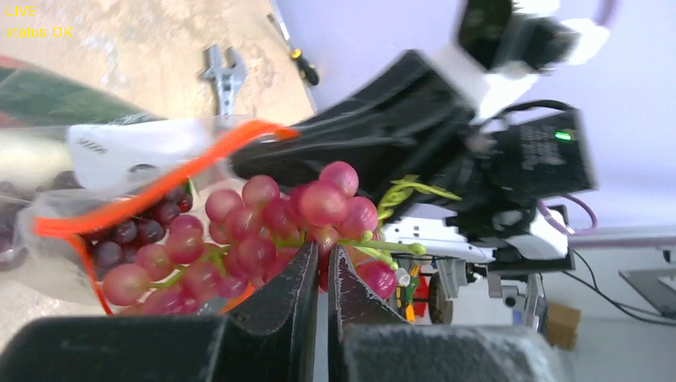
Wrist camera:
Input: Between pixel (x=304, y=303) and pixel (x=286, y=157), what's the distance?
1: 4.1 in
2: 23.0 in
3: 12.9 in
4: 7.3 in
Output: 1
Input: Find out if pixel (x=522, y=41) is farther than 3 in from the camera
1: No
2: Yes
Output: 2
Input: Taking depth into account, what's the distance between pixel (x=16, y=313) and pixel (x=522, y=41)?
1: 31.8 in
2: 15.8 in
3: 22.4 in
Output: 2
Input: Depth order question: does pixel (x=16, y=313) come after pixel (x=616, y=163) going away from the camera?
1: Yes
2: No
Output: 2
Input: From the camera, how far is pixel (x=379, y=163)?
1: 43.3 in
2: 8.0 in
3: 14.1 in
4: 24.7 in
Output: 2
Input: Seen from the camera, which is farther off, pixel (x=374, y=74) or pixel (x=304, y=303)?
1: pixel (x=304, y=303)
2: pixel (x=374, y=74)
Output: 2
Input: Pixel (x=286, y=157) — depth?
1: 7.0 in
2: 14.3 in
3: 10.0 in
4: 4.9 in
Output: 1
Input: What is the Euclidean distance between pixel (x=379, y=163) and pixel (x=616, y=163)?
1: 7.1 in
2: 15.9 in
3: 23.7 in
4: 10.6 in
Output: 3
